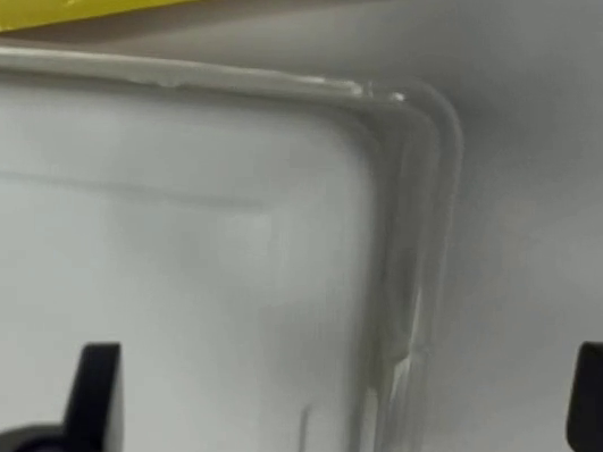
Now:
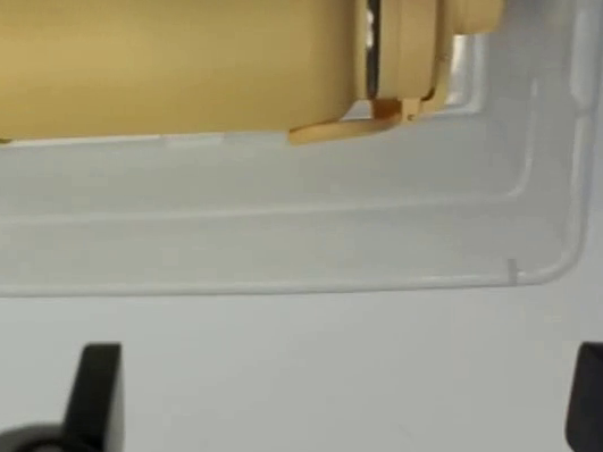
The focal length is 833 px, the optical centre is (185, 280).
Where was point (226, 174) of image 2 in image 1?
out of view
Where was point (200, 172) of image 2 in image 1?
out of view
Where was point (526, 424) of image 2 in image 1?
out of view
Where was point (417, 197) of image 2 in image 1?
out of view
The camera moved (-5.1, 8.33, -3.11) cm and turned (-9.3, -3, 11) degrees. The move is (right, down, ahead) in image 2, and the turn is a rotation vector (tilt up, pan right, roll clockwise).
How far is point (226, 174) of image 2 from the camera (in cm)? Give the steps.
In image 1: out of view, so can't triangulate
Estimated depth ≈ 40.0 cm
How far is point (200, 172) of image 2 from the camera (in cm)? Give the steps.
In image 1: out of view, so can't triangulate
Estimated depth ≈ 40.3 cm
